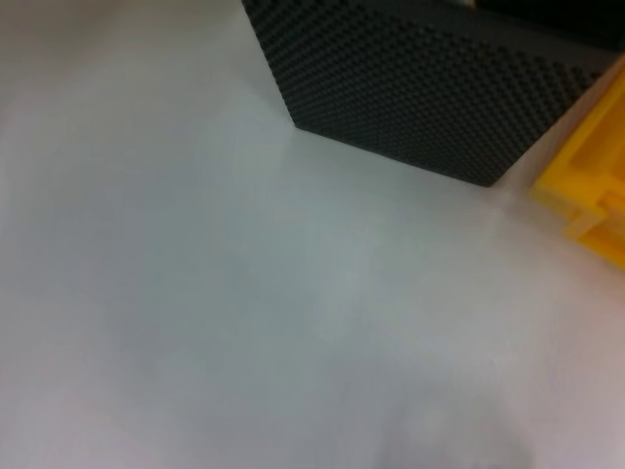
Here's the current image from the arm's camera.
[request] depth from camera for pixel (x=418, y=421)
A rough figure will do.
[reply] That's 19 cm.
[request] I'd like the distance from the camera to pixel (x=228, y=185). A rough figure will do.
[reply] I'd say 20 cm.
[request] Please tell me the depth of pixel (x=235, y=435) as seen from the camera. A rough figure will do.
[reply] The camera is 19 cm from pixel (x=235, y=435).
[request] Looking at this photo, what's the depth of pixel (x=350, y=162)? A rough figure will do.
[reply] That's 20 cm.
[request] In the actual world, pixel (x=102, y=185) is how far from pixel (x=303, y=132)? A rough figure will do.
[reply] They're about 7 cm apart.
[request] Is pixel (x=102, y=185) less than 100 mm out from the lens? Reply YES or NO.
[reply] NO
